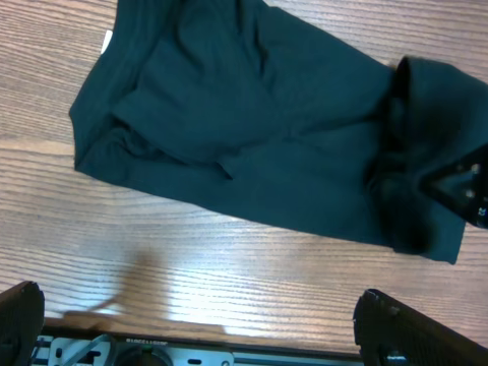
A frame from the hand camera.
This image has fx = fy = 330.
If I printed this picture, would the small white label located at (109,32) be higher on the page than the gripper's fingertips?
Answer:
yep
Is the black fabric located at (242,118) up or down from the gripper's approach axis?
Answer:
down
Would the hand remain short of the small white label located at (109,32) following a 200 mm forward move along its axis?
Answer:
yep
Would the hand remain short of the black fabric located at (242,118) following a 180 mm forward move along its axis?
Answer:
yep
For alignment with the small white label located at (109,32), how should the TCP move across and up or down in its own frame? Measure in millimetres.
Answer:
left: 98, up: 63
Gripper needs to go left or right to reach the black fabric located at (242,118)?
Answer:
right
